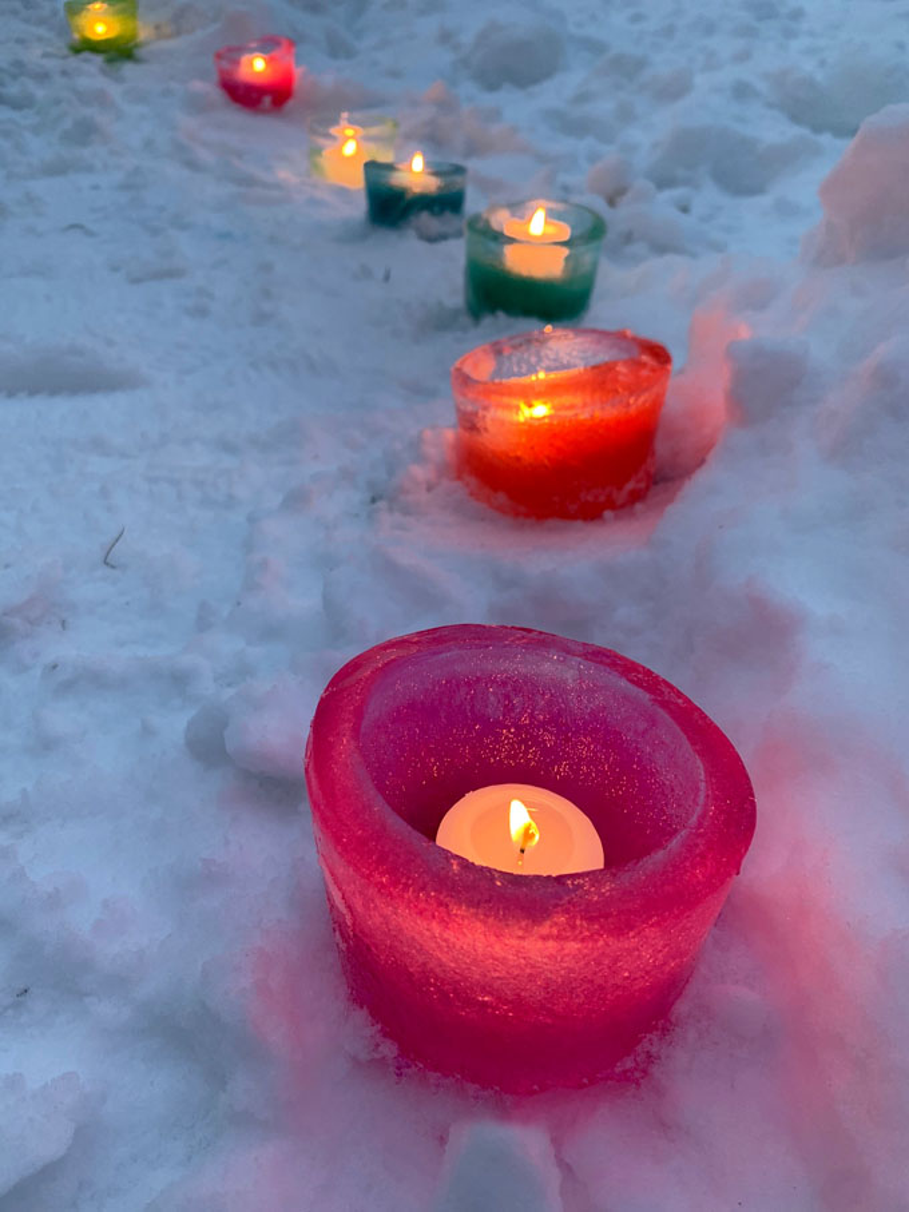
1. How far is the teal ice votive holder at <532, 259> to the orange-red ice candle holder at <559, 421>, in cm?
Looks like 31.5cm.
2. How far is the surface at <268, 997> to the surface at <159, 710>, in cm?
Looks like 18.1cm.
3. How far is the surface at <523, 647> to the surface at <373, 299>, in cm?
Looks like 61.8cm.
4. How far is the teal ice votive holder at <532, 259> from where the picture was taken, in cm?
I'd say 107.4cm.
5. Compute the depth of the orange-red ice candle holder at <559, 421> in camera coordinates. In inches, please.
Somewhere near 31.6in.
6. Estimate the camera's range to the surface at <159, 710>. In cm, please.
Close to 71.7cm.
